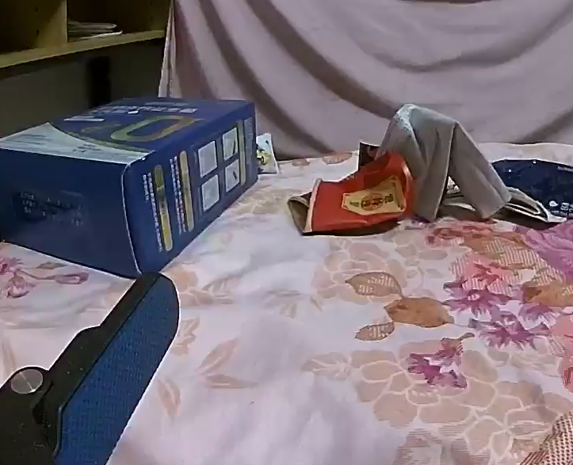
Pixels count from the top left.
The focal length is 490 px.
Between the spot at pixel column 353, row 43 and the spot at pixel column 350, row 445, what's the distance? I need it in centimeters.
roughly 116.7 cm
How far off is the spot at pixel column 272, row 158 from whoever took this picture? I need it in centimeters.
roughly 47.8 cm
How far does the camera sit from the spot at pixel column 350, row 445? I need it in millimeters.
roughly 172 mm
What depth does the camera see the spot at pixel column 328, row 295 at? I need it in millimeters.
roughly 273 mm
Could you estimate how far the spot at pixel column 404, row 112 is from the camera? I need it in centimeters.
roughly 33.2 cm
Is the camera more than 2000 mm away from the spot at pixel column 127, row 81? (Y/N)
N
